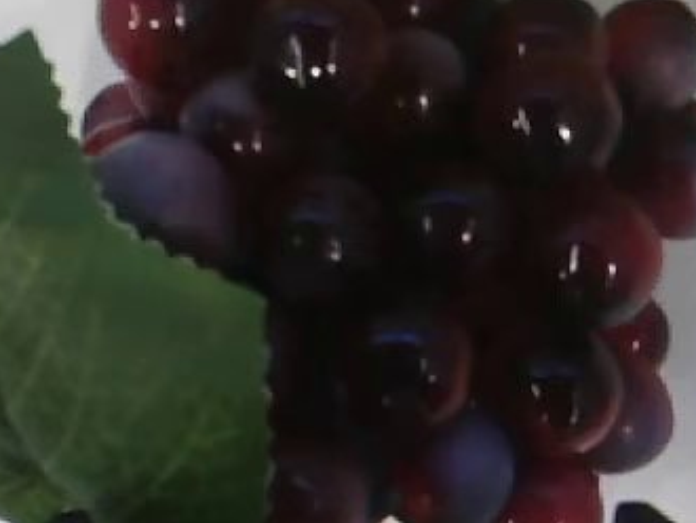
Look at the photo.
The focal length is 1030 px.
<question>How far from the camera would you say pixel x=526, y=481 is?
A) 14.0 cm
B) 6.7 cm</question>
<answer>A</answer>
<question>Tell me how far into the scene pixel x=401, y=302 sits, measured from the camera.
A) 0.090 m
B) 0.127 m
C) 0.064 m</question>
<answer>B</answer>
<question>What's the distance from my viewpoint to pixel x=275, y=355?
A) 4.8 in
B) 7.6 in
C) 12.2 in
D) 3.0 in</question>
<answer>A</answer>
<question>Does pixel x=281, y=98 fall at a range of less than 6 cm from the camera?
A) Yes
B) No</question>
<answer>B</answer>
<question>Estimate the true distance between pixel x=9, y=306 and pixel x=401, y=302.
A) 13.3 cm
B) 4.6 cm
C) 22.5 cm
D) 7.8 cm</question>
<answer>B</answer>
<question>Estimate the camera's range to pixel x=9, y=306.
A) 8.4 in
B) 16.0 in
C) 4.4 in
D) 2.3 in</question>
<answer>C</answer>
